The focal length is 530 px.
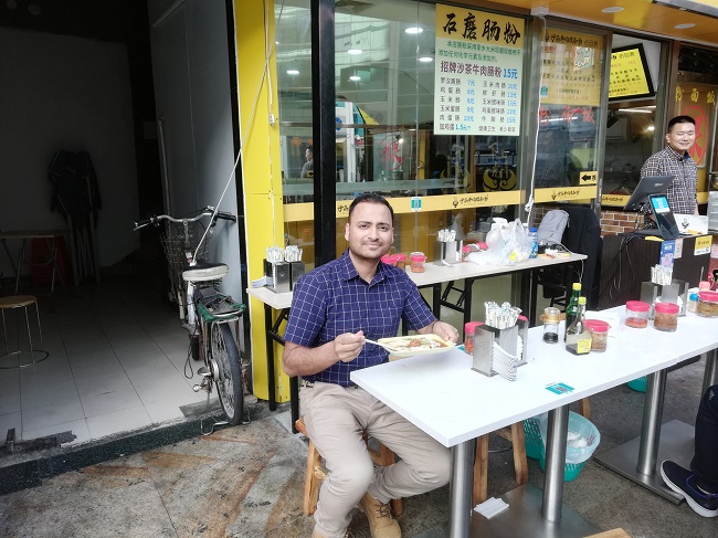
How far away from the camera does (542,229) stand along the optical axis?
4.25 m

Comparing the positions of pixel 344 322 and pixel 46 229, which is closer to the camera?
pixel 344 322

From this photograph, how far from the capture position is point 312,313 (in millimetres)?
2023

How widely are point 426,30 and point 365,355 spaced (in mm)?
2548

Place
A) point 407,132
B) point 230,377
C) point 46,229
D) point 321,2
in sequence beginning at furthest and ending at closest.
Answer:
point 46,229 > point 407,132 > point 230,377 > point 321,2

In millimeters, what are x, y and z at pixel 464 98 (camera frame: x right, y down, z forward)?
(770, -1241, 3842)

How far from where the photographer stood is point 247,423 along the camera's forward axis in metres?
3.14

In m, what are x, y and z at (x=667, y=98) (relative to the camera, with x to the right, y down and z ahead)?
(3.00, -1.65, 5.11)

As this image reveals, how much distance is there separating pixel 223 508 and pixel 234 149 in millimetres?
2120

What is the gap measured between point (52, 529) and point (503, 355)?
79.8 inches

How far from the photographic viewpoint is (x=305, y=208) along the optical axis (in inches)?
130

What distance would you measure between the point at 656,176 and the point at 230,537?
355 cm

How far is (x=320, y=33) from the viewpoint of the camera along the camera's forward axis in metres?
2.53

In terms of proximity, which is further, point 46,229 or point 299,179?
point 46,229

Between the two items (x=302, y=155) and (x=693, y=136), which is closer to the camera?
(x=302, y=155)

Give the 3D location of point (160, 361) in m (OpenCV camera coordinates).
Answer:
(-1.50, 0.70, 3.97)

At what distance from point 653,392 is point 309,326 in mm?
1654

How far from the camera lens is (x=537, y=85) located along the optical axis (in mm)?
4188

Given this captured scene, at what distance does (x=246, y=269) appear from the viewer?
3.42m

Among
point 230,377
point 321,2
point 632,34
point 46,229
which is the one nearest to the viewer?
point 321,2

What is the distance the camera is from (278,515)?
233cm

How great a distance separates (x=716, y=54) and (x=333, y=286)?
5657 mm

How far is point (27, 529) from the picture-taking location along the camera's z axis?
2248mm
